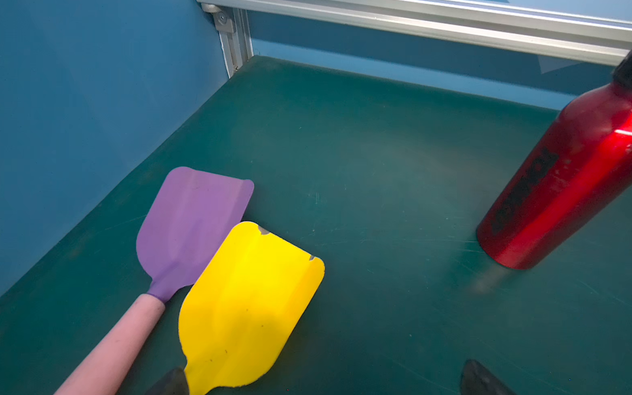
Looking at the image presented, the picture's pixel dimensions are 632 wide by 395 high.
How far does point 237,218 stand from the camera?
0.197m

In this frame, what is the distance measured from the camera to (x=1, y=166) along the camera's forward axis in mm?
216

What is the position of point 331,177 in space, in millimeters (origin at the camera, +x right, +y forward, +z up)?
(15, 264, 16)

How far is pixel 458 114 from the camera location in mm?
342

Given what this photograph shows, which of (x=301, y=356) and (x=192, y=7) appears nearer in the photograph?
(x=301, y=356)

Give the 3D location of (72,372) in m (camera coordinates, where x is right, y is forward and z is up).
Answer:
(-0.139, 0.151, -0.093)

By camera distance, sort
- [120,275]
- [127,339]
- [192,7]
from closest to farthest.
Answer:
[127,339], [120,275], [192,7]

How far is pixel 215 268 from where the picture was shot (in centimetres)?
17.0

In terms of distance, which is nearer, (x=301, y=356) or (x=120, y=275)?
(x=301, y=356)

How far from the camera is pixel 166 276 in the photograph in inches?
7.01

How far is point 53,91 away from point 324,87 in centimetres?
27.4

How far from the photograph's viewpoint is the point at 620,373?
0.156 metres

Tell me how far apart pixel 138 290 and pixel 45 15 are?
0.222 m

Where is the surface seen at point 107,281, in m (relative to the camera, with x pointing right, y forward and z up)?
(-0.146, 0.191, -0.056)

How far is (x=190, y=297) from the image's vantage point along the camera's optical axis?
0.163m

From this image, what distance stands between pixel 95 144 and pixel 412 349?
32.9 centimetres

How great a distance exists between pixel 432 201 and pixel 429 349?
12.4cm

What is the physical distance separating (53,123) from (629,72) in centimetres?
38.5

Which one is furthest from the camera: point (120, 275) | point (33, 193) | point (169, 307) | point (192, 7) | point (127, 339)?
point (192, 7)

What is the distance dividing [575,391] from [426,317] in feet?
0.295

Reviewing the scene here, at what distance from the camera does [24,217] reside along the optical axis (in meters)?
0.229

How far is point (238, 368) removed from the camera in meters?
0.142

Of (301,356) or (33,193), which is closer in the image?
(301,356)
